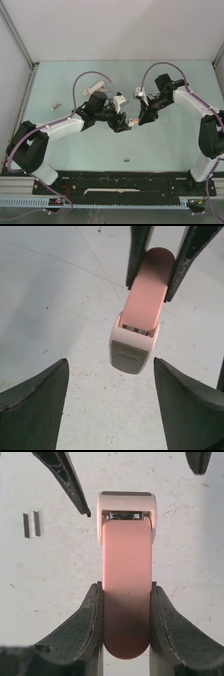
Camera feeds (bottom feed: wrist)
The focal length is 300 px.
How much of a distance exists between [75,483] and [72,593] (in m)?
0.17

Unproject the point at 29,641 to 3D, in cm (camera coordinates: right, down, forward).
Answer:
(-8.3, 7.9, 30.8)

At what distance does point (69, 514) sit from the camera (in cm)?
29.8

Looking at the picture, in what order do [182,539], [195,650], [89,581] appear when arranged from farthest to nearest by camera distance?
[89,581]
[182,539]
[195,650]

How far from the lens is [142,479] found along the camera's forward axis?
0.28 m

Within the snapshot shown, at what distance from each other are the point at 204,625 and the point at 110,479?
161 mm

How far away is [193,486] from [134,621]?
0.17 m

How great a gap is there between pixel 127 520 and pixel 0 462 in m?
0.25

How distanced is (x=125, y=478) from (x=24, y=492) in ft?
0.36

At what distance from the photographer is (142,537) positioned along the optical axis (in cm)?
13.2

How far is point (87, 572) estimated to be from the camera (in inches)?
11.40

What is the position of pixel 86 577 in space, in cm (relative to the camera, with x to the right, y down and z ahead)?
(-2.4, 1.3, 29.0)

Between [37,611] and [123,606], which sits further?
[37,611]

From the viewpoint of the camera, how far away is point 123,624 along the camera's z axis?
13.1 cm

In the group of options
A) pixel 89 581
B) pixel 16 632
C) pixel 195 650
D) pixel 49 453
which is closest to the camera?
pixel 195 650

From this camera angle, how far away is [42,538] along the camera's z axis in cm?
30.8

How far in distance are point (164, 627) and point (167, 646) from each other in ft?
0.05

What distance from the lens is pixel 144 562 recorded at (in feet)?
0.43

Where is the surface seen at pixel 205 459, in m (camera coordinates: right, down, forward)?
(0.049, -0.055, 0.152)

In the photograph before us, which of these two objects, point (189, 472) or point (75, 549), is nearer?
point (189, 472)

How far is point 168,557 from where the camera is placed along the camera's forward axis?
0.26 m

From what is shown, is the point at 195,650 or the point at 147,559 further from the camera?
the point at 147,559

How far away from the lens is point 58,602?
0.30 metres
